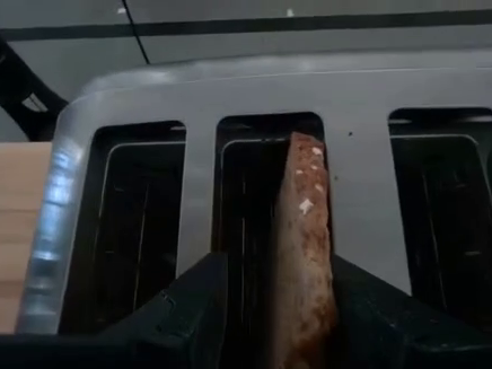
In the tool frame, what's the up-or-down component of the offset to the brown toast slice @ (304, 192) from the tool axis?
up: 0.027 m
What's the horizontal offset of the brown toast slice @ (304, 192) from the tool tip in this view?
right: 0.005 m
